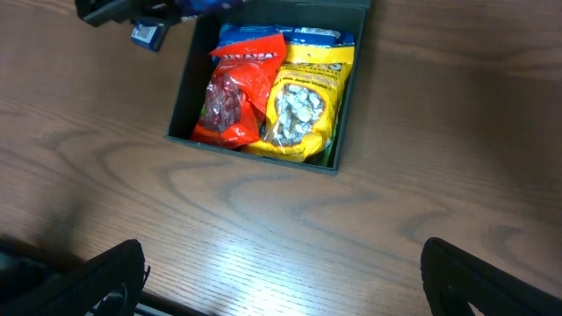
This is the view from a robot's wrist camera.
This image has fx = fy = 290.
Looking down the gripper's axis, the fingertips are behind the yellow packet by 25.1 cm.
Getting the TCP in line with the yellow packet takes 3.3 cm to the right and 1.0 cm up.
